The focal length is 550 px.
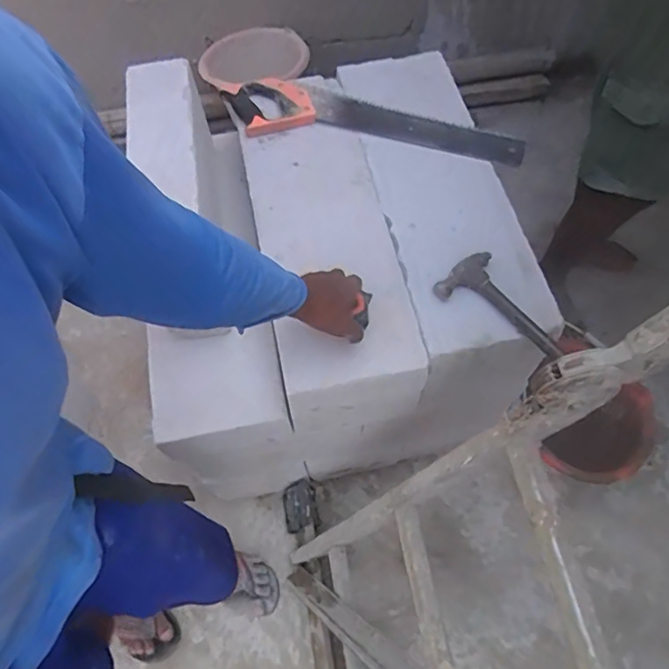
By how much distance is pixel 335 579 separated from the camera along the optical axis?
0.991m

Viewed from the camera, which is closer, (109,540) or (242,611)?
(109,540)

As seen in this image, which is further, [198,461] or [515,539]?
[515,539]

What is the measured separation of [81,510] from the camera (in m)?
0.485

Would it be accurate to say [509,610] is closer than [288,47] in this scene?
Yes

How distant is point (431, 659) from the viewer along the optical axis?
71.7 cm

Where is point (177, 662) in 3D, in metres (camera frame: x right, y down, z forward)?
(-0.305, 0.636, 1.071)

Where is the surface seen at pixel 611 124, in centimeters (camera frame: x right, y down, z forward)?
(47.2, -35.7, 93.8)

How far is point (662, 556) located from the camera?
3.763ft

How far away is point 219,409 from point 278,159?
420 mm

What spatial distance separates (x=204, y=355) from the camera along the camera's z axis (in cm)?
83.9

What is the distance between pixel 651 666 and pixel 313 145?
44.57 inches

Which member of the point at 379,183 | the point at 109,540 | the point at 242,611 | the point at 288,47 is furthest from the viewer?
the point at 288,47

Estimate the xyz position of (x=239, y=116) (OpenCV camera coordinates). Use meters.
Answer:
(-0.164, -0.375, 0.948)

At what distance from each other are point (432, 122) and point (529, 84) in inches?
37.15

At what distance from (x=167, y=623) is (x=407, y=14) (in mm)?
1629

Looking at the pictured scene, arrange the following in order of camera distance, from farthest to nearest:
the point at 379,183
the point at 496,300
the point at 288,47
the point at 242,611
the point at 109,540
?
1. the point at 288,47
2. the point at 242,611
3. the point at 379,183
4. the point at 496,300
5. the point at 109,540

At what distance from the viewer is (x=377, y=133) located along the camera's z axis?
2.991 ft

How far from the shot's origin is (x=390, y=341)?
0.751 m

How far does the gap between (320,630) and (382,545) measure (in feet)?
0.672

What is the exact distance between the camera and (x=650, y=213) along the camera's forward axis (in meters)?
1.373

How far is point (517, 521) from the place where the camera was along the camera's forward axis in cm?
116.2

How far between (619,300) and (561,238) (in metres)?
0.221
